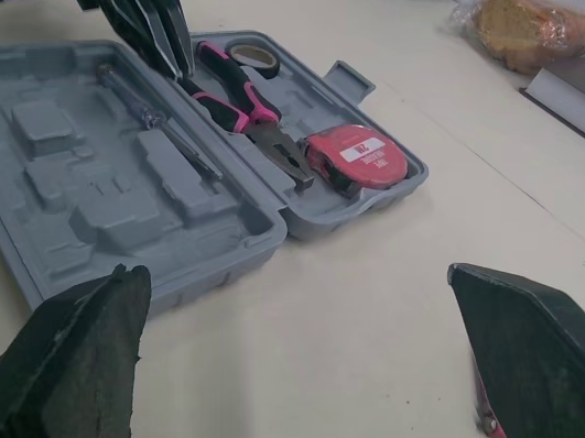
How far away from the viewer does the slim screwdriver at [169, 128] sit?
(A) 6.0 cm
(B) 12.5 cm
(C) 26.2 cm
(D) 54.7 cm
(C) 26.2 cm
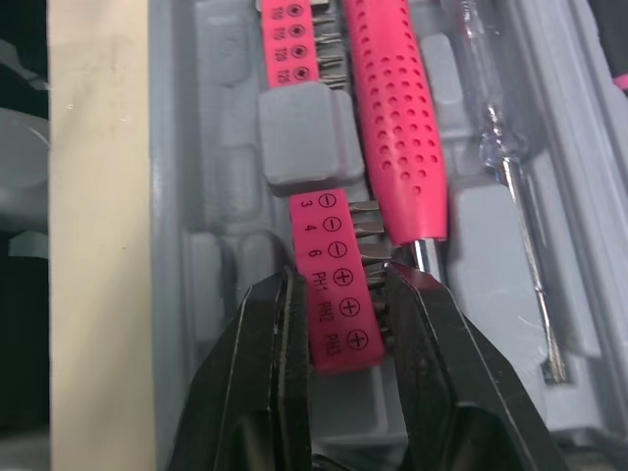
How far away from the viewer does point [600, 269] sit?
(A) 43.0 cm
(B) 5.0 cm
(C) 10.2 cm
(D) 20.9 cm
(C) 10.2 cm
